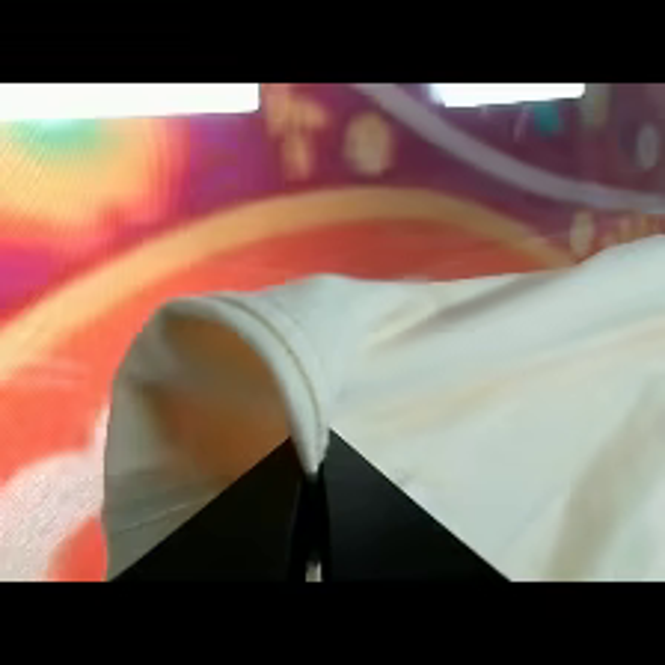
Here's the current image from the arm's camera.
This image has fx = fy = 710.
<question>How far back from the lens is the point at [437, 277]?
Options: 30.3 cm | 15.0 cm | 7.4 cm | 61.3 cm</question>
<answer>30.3 cm</answer>
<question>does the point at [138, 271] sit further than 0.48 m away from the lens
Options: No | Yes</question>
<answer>No</answer>
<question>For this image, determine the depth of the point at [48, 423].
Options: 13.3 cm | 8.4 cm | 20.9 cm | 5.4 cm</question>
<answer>20.9 cm</answer>
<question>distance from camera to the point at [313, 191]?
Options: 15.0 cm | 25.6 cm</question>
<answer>25.6 cm</answer>
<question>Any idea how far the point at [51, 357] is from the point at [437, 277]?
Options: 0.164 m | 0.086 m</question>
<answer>0.164 m</answer>
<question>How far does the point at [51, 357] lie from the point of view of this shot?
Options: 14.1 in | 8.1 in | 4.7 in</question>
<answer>8.1 in</answer>
